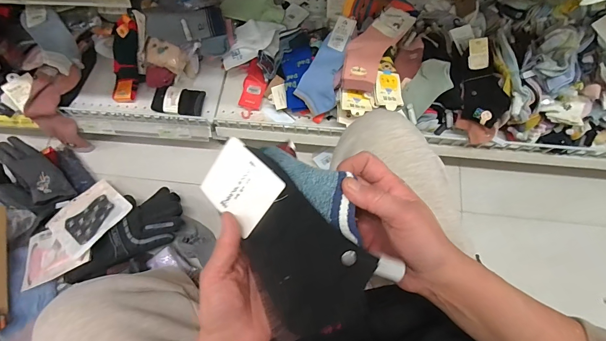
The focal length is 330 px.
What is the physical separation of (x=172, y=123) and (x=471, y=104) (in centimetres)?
71.5

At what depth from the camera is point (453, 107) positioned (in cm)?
71.9

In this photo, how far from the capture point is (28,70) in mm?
803

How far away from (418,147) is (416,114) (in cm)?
35.4

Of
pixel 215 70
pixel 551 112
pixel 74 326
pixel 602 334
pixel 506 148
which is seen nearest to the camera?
pixel 602 334

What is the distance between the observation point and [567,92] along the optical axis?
652 mm

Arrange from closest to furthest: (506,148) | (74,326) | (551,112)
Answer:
(74,326) < (551,112) < (506,148)

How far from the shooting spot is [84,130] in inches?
34.68

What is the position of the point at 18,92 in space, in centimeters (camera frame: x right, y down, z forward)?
(-70.0, -19.2, 80.8)

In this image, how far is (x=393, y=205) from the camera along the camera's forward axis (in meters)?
0.266

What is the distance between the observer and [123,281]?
0.388m

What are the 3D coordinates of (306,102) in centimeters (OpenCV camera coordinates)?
(0.9, -15.8, 76.1)

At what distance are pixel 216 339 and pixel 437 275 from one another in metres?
0.191

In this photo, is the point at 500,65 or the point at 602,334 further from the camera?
the point at 500,65

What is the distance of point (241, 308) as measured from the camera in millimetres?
283

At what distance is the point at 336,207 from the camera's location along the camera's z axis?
274mm

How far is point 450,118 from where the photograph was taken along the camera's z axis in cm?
76.2

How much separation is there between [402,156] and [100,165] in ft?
2.923

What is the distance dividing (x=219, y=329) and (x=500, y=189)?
5.082 feet

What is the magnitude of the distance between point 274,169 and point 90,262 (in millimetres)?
678

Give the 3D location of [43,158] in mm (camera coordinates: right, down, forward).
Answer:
(-687, -33, 868)

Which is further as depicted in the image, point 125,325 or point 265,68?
point 265,68

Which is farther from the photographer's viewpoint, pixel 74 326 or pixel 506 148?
pixel 506 148
